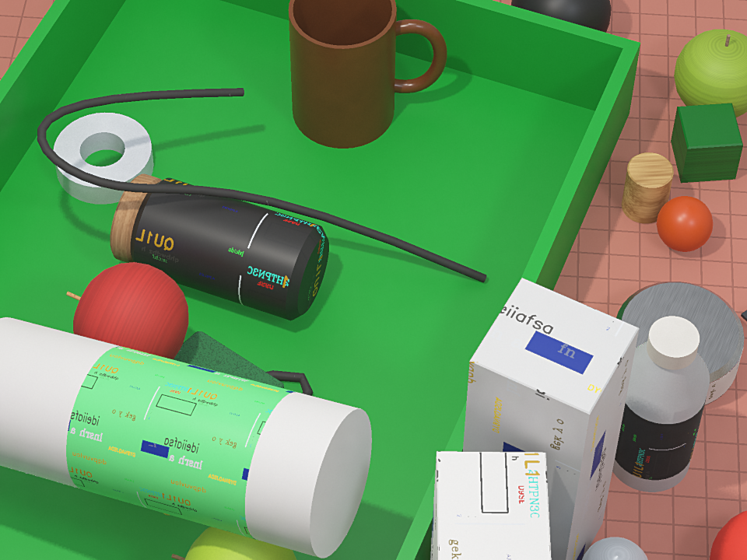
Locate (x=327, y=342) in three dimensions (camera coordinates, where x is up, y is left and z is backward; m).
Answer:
(-0.042, 0.031, -1.379)

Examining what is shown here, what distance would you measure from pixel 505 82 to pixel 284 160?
17.7 cm

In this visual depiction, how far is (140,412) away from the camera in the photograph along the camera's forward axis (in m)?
1.175

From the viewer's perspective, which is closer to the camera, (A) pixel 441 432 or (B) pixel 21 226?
(A) pixel 441 432

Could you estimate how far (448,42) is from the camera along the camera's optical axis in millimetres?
1507

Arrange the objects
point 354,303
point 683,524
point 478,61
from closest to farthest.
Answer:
point 683,524 → point 354,303 → point 478,61

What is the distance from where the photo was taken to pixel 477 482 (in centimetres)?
112.7

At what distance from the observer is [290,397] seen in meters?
1.176

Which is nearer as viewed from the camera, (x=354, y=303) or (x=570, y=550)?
(x=570, y=550)

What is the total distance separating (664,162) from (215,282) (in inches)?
12.70

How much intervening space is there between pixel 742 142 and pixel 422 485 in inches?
14.76

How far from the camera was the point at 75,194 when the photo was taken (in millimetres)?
1449

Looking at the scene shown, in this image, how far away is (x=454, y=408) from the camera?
1348 mm

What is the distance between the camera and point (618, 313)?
1359mm

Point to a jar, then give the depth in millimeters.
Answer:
(223, 247), 1350 millimeters

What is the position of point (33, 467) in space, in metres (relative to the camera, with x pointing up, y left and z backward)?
(-0.110, 0.201, -1.213)

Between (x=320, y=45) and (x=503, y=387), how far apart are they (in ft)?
1.218

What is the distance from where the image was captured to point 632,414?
1.258 m

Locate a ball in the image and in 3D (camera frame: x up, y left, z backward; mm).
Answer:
[685, 223], at (38, -212, -1401)
